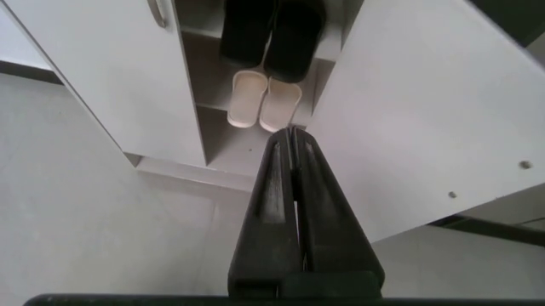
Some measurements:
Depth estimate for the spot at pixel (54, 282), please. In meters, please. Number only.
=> 0.792
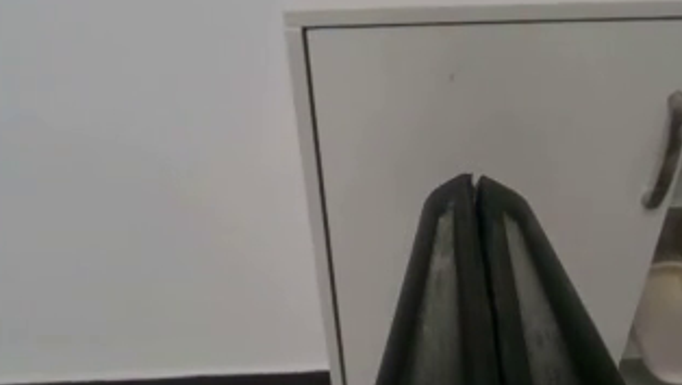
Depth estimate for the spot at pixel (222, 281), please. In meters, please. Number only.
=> 0.900
